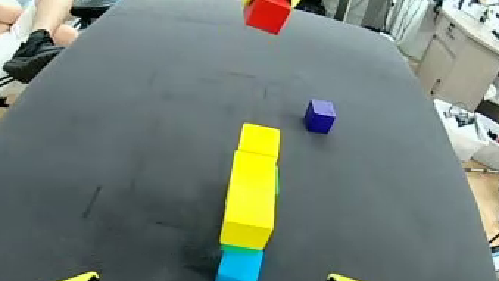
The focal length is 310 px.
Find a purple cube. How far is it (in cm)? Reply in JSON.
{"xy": [320, 115], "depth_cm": 36.5}
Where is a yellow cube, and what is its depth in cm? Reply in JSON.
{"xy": [258, 137], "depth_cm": 24.1}
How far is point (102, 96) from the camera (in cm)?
39.3
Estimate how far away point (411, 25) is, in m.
1.99
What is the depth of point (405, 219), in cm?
30.6
